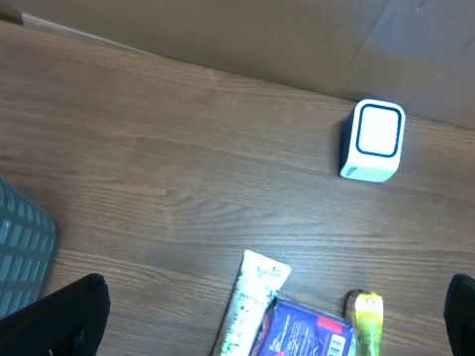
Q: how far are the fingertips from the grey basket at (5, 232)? I'd put it at 0.368m.
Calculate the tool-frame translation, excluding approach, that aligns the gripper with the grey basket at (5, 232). Shift 0.279m to the left and 0.127m down.
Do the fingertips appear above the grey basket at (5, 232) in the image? No.
